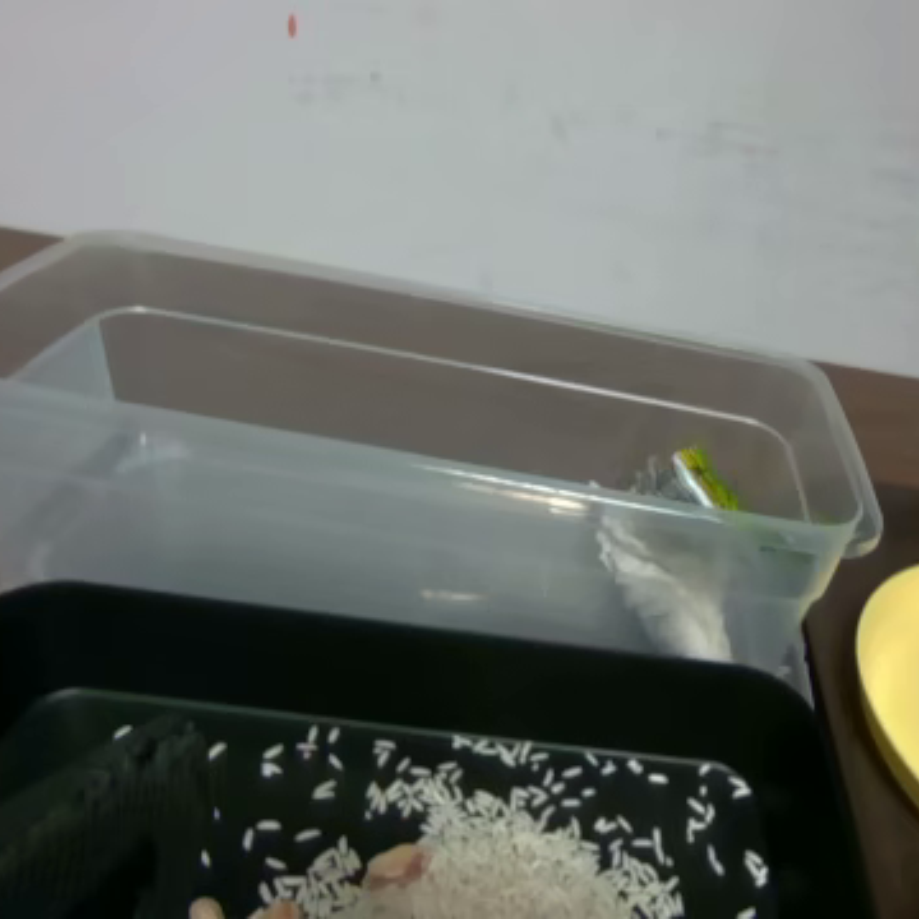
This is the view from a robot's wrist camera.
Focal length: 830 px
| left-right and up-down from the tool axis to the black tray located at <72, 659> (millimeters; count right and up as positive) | -166, -104 |
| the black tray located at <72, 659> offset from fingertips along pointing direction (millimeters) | 141 |
